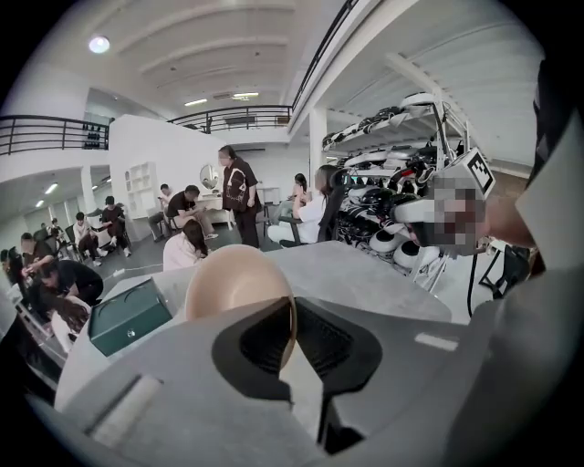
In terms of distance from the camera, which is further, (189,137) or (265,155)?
(265,155)

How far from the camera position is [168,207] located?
6.375 ft

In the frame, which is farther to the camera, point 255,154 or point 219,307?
point 255,154

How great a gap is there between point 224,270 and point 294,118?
4158 mm

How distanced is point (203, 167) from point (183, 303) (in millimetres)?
3505

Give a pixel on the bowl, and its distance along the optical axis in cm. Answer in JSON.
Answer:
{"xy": [233, 282], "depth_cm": 12.2}

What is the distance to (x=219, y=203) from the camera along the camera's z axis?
112.07 inches

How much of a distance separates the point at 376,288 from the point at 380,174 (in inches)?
43.13

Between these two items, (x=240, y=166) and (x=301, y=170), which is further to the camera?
(x=301, y=170)

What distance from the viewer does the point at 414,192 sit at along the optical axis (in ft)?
3.980

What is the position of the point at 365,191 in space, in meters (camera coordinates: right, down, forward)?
(0.902, -0.471, 1.513)

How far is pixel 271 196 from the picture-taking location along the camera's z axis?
547.6cm

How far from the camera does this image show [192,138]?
8.257ft

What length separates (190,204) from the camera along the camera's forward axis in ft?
7.483

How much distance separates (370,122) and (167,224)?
11.989 feet

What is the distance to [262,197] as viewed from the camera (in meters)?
5.383

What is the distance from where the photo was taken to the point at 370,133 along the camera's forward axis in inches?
43.45

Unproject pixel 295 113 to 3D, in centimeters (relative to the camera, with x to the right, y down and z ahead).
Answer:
(11.2, -291.8, 283.6)
